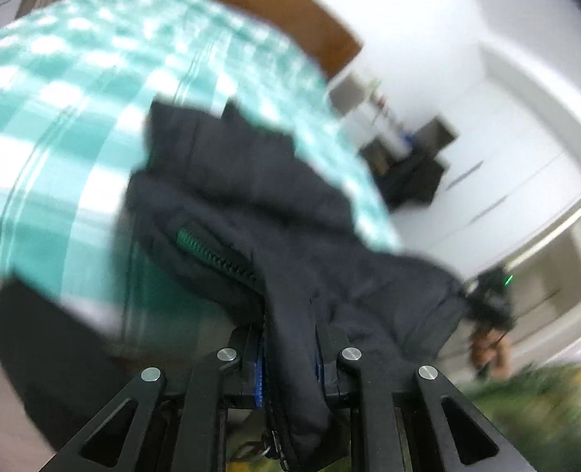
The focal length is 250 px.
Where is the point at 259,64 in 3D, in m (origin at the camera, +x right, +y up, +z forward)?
(-0.167, 0.938, 1.147)

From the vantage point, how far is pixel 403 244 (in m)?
2.526

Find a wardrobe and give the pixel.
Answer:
(504, 175)

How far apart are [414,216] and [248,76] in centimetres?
223.5

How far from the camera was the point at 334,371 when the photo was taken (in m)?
0.081

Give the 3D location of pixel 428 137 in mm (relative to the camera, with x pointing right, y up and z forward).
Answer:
(1644, 1184, 2516)

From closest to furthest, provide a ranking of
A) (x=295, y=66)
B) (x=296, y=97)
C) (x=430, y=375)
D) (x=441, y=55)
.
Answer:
1. (x=430, y=375)
2. (x=296, y=97)
3. (x=295, y=66)
4. (x=441, y=55)

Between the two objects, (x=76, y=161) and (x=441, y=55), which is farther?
(x=441, y=55)

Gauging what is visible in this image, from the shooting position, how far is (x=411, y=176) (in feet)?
6.921

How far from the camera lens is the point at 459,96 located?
219.7cm

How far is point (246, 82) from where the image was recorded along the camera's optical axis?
2.642 feet

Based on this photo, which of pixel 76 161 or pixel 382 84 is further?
pixel 382 84

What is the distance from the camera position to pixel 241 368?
8.4cm

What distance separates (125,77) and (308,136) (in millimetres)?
696

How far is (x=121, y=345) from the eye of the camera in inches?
7.33

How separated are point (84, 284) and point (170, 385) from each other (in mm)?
201

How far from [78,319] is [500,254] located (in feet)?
8.535

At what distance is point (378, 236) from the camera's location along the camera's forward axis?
2.749ft
